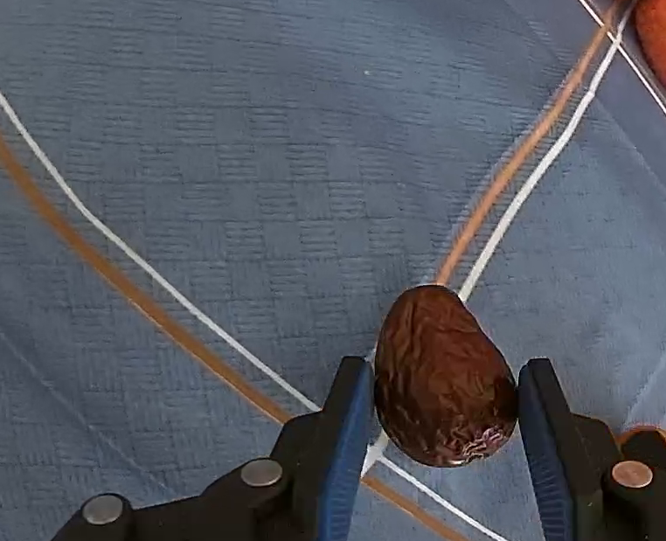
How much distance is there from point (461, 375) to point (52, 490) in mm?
108

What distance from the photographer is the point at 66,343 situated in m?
0.123

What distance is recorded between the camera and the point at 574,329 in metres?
0.185

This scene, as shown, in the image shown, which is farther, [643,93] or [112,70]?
[643,93]

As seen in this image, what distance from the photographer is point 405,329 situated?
0.127 m

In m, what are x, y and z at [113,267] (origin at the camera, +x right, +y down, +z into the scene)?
(-0.057, 0.000, 0.130)

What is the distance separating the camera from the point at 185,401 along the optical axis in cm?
13.3

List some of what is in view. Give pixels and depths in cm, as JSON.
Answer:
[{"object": "wrinkled dark-brown dried date", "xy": [444, 387], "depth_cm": 11.8}]

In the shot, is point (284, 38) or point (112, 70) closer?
point (112, 70)

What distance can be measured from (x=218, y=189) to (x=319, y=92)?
0.044 m

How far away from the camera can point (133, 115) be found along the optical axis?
0.136 metres

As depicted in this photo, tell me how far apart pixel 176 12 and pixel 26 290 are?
89 mm

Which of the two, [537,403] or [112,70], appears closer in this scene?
[537,403]

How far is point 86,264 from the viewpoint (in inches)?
5.02

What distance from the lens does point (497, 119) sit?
0.183 meters

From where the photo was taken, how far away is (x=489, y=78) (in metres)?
0.184

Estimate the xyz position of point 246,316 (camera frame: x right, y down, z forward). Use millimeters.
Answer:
(-23, 12, 142)

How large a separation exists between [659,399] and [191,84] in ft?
0.723
